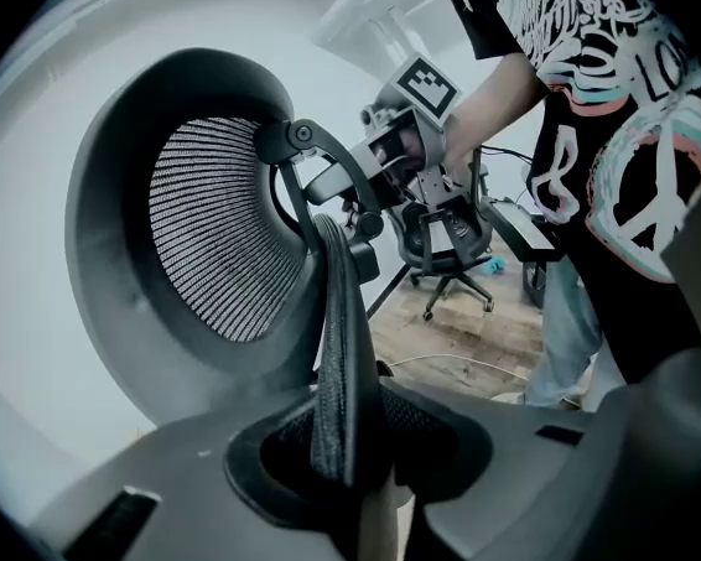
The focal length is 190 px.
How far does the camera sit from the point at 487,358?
788 mm

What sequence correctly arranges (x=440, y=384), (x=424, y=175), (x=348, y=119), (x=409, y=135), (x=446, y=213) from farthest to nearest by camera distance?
(x=348, y=119)
(x=440, y=384)
(x=446, y=213)
(x=424, y=175)
(x=409, y=135)

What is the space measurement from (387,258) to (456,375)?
3.150 ft

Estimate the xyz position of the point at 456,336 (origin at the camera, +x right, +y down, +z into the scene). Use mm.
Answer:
(616, 320, 970)

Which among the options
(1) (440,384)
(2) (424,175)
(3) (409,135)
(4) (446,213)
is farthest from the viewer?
(1) (440,384)

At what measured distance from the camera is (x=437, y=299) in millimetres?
1234

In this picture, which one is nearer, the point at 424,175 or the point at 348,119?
the point at 424,175

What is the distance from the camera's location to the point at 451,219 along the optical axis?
75.5cm

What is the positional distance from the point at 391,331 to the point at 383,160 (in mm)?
1184

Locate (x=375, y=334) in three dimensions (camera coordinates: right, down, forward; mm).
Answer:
(180, 386, 1279)

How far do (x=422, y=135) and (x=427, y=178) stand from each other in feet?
0.166

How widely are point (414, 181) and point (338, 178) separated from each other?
0.285 ft

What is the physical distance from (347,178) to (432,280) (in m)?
1.369

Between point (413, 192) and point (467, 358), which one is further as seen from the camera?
point (467, 358)

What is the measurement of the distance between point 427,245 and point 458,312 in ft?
1.776

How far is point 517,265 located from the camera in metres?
1.067

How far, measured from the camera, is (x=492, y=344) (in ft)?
2.693

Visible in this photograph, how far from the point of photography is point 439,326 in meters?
1.081

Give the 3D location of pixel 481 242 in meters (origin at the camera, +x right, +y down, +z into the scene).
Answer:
(0.618, -0.188, 0.775)

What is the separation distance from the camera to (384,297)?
1.479 metres

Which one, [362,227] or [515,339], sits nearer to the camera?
[362,227]

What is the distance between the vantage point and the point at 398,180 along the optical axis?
21.8cm

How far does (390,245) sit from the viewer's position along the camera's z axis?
4.827ft
